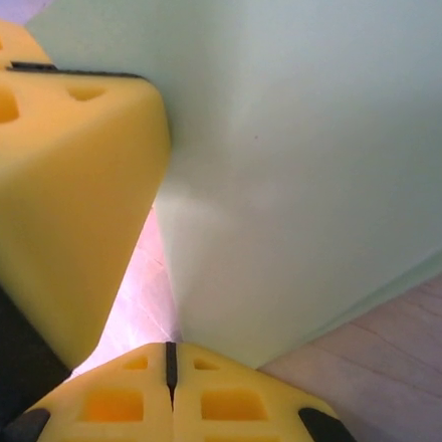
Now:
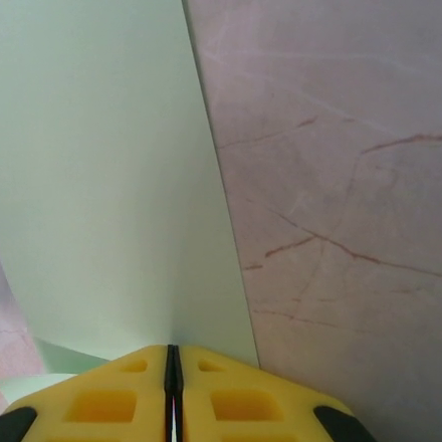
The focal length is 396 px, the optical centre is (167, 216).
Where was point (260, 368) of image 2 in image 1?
moved
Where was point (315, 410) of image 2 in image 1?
on the gripper
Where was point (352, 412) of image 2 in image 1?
on the gripper
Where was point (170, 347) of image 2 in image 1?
on the gripper
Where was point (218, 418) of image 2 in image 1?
on the gripper
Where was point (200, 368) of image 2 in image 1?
on the gripper
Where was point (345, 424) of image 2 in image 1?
on the gripper
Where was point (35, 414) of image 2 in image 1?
on the gripper
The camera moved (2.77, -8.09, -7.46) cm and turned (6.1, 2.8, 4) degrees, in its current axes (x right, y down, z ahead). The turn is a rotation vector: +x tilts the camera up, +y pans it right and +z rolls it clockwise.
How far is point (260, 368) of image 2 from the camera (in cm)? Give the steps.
Same point in image 1: it moved, so can't triangulate
Depth ≈ 7.8 cm
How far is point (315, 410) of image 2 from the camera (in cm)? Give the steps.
Same point in image 1: it moves with the camera, so can't triangulate
Depth ≈ 6.1 cm
